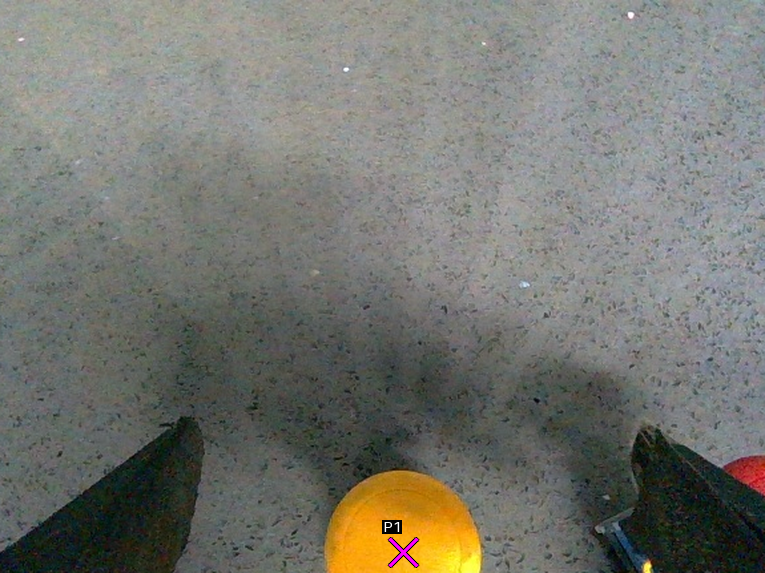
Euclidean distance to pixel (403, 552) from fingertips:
40 millimeters
